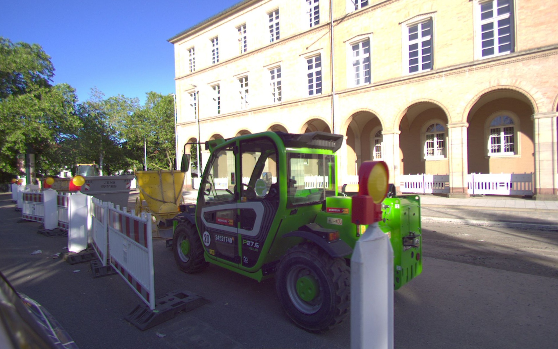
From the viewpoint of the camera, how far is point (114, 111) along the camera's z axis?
42179 mm

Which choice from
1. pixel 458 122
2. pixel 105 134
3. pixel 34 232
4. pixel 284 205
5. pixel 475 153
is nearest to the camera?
pixel 284 205

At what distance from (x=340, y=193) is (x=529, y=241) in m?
6.16

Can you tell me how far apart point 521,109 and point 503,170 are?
9.76 feet

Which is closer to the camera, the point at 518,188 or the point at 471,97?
the point at 471,97

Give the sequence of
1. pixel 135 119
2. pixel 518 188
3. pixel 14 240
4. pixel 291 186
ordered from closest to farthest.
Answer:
pixel 291 186
pixel 14 240
pixel 518 188
pixel 135 119

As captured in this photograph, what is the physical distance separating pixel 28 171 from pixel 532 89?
41.0 metres

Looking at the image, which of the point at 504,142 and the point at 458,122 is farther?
the point at 504,142

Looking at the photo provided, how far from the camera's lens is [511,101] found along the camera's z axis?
14498 mm

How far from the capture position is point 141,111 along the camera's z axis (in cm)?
4743

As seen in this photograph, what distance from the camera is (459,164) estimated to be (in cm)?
1336

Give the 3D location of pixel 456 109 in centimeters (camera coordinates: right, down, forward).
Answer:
(838, -287, 1338)

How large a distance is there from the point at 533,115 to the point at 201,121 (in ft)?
69.8

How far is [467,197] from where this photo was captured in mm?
13107

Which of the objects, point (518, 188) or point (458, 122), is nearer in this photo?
point (458, 122)

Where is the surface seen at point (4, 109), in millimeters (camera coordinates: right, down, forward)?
(-25473, -5908, 27366)

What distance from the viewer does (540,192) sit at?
38.1 ft

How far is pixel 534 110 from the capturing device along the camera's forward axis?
1192 cm

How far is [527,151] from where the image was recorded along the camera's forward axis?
14155 mm

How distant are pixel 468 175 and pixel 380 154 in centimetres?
1511

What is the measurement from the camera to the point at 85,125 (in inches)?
1353

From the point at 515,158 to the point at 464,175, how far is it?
3694 mm

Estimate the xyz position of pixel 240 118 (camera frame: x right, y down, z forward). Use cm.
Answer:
(-261, -410, 2208)
